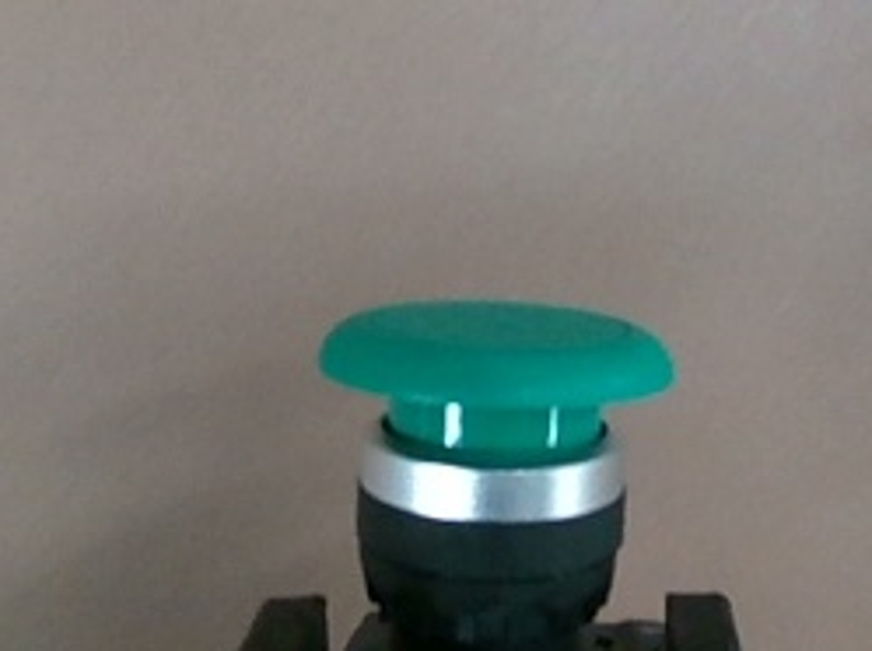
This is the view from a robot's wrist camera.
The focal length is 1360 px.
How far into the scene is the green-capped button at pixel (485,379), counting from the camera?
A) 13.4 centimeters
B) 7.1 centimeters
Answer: A)
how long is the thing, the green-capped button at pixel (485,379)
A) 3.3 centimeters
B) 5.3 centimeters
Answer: A)
